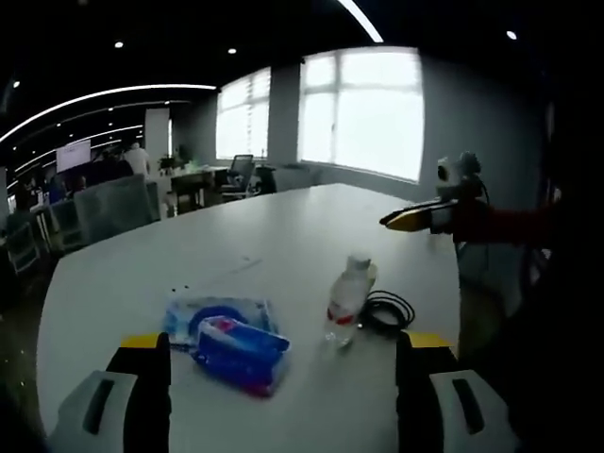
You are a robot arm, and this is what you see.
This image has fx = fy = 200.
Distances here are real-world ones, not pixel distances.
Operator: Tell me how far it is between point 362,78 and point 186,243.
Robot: The distance is about 2.42 m.
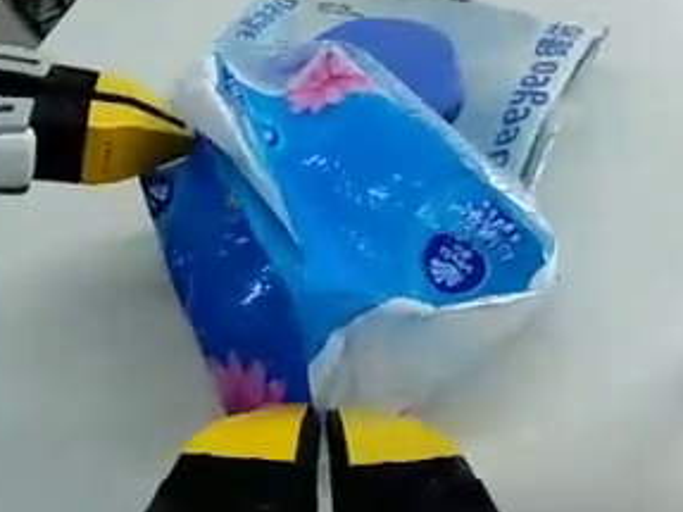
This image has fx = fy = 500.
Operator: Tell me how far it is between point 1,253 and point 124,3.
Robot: The distance is about 0.38 m.
